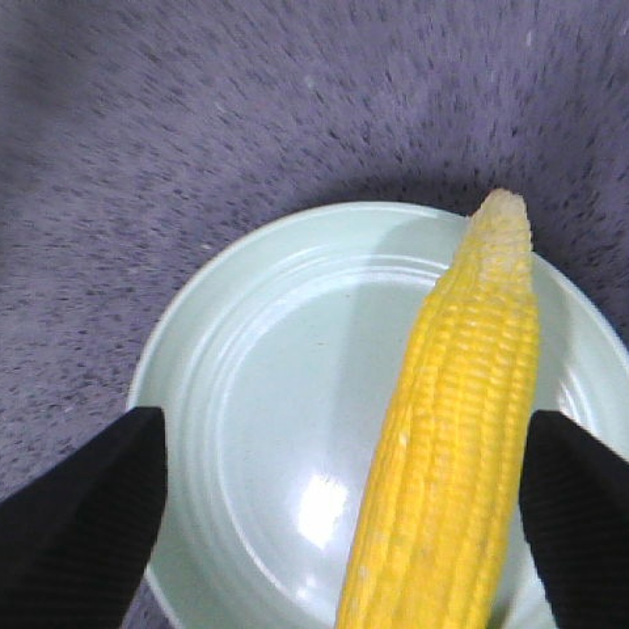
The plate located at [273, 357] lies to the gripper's left.
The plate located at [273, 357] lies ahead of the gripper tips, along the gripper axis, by 0.13 meters.
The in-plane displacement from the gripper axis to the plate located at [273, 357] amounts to 0.03 meters left and 0.04 meters down.
